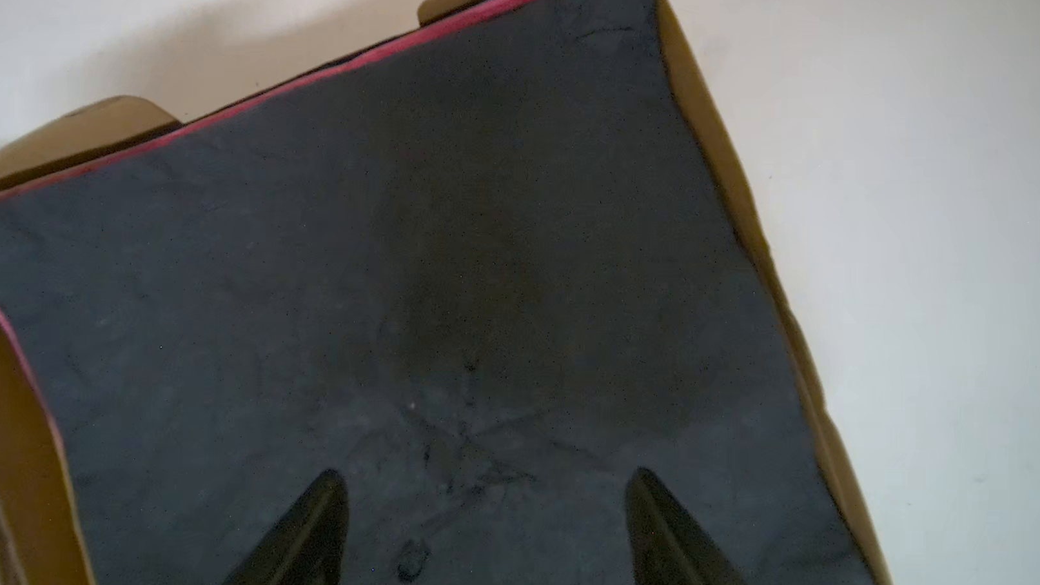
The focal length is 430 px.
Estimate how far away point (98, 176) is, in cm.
11.5
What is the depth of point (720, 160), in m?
0.122
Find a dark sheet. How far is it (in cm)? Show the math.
Location: (422, 280)
Edge pixels: (88, 549), (768, 298)
Apparent span = √((768 - 88)² + (549 - 298)²) = 725 px
True span ≈ 19.8 cm
Depth = focal length × true span / apparent span = 430 × 19.8 / 725 = 11.7 cm
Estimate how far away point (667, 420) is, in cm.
12.1
